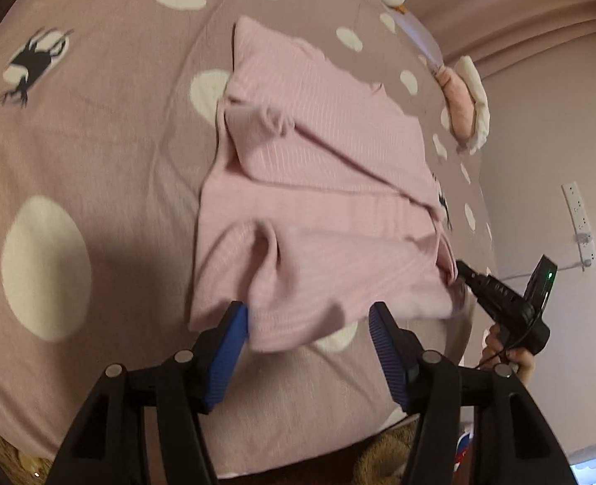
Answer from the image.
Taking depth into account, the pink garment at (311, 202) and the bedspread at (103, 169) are 0.16 m apart.
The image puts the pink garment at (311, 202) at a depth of 0.21 m.
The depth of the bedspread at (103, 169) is 0.11 m.
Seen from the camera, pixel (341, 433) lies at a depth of 0.17 m.
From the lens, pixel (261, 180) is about 0.18 m away.
